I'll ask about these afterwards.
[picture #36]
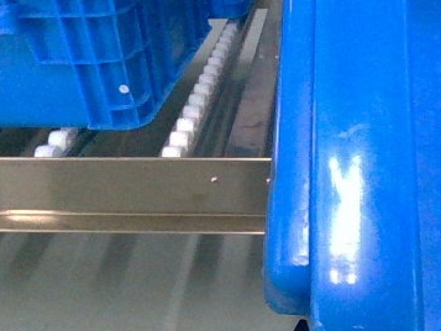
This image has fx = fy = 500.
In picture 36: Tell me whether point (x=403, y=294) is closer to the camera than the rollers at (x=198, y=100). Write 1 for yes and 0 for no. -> 1
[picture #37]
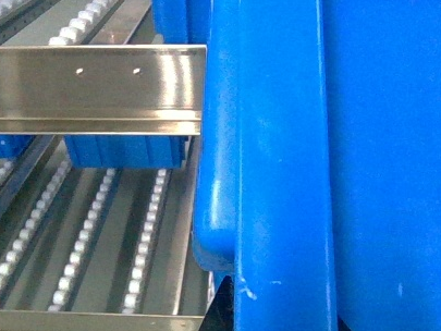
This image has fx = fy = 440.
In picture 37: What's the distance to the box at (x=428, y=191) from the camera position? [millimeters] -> Roughly 237 mm
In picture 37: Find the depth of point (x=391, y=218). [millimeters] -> Roughly 231 mm
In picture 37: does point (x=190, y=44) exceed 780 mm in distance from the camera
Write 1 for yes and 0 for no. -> 0
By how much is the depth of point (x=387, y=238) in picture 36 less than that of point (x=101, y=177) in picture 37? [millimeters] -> 1133 mm
